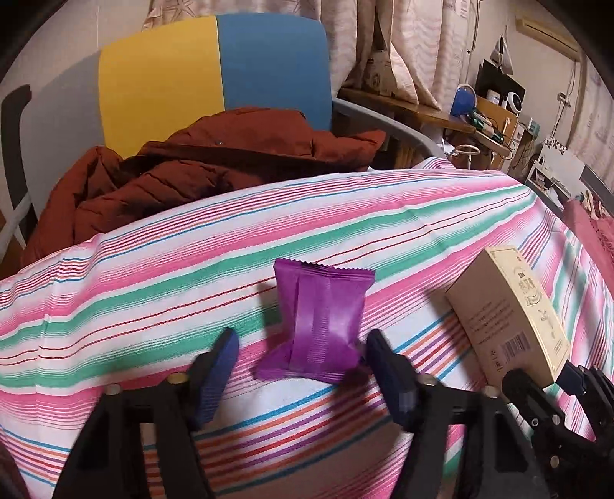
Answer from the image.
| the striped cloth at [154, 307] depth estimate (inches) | 5.0 |
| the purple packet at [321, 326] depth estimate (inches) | 4.0 |
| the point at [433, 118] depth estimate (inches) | 24.5 |
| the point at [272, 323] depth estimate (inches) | 5.0 |
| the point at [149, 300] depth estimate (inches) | 5.1 |
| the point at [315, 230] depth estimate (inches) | 7.1 |
